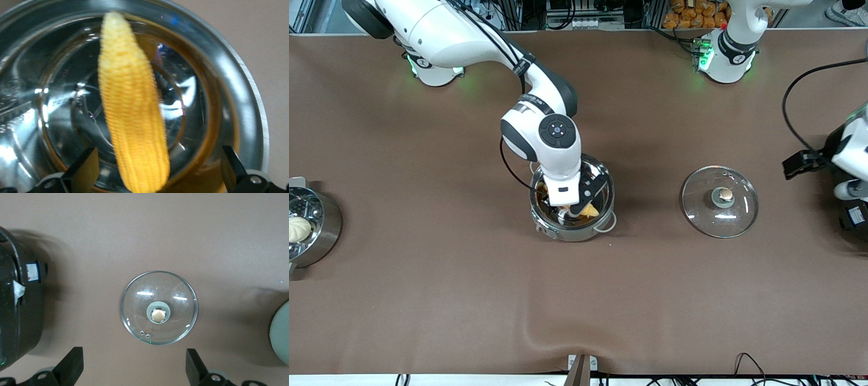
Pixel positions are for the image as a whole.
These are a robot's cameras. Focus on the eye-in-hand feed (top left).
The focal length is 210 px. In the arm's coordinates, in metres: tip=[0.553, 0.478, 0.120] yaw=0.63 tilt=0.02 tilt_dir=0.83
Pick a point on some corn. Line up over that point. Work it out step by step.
Corn: pixel (132, 121)
Going straight down, the gripper lands at: (161, 131)
Error right in the image ~ -0.025 m
Error up in the image ~ 0.015 m
Image right, in the arm's axes = (cos(yaw), sin(yaw)) = (cos(0.63), sin(0.63)) = (0.808, 0.589)
Image up, in the arm's axes = (-sin(yaw), cos(yaw)) = (-0.589, 0.808)
Move = error right * image right + error up * image up = -0.025 * (0.808, 0.589) + 0.015 * (-0.589, 0.808) = (-0.029, -0.003) m
Target = tip + move = (0.553, 0.478) + (-0.029, -0.003) = (0.524, 0.475) m
Distance to move = sqrt((-0.029)**2 + (-0.003)**2) = 0.029 m
Already lined up (within 0.02 m)? 0.029 >= 0.02, so no
